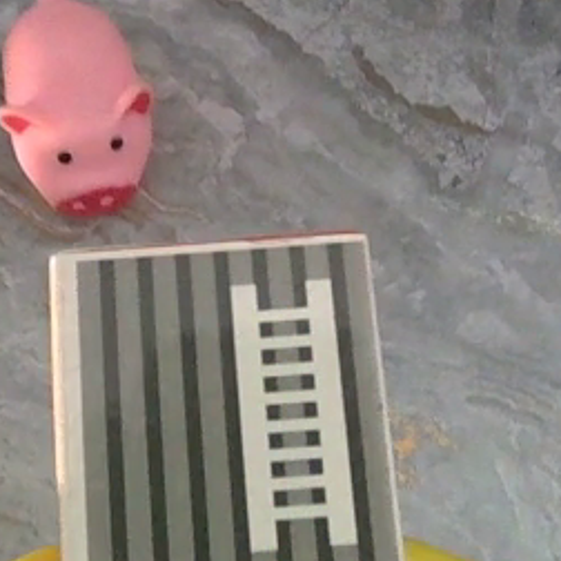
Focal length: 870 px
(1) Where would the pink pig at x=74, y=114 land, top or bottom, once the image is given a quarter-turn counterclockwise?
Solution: Bottom.
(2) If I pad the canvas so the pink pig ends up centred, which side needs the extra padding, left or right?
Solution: Left.
